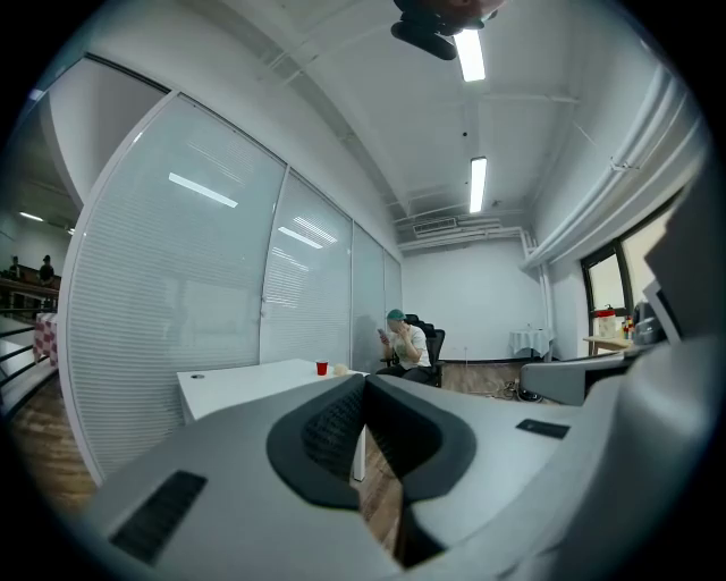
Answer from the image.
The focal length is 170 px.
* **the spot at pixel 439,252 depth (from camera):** 12.4 feet
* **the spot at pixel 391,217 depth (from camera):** 12.0 feet
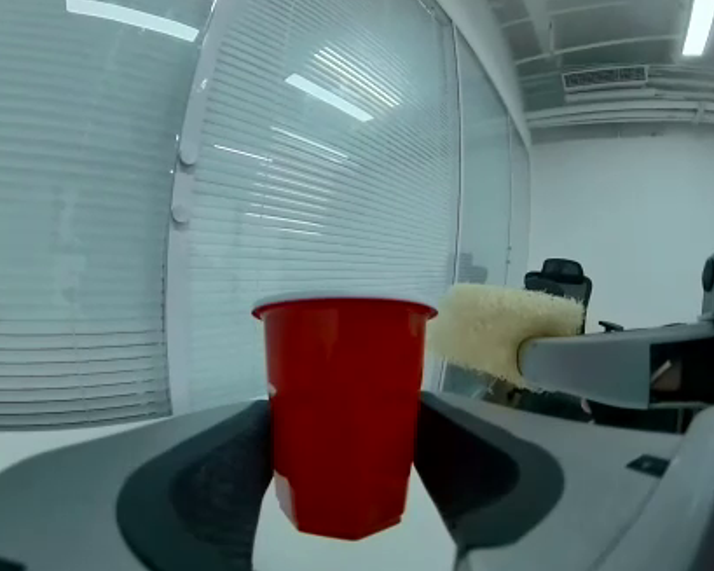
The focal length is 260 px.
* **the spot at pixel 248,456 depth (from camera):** 0.2 feet
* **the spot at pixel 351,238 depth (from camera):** 2.1 feet
